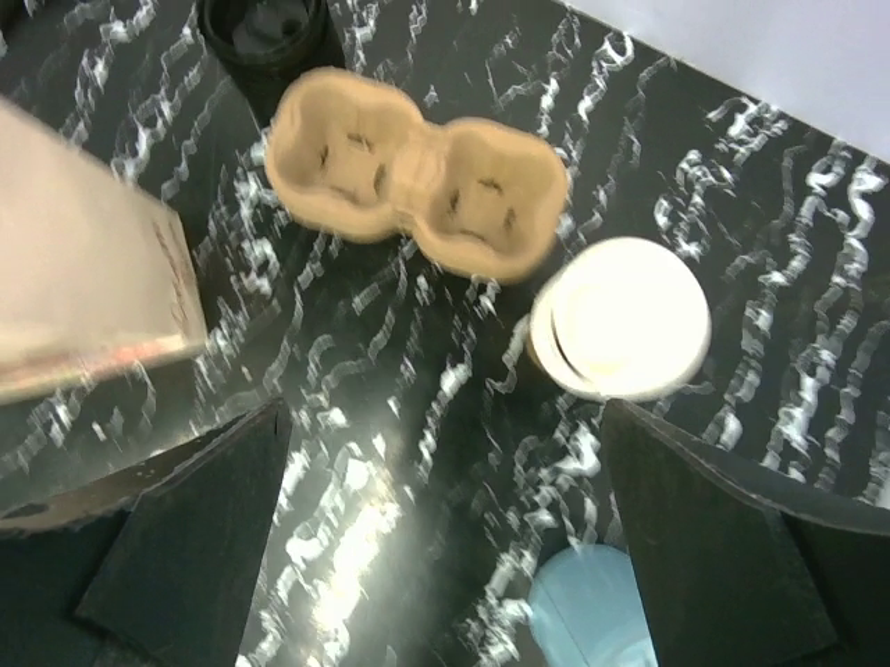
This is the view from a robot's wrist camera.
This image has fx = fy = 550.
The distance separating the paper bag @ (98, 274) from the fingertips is 25.1 centimeters.
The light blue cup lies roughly 27.2 centimeters from the fingertips.
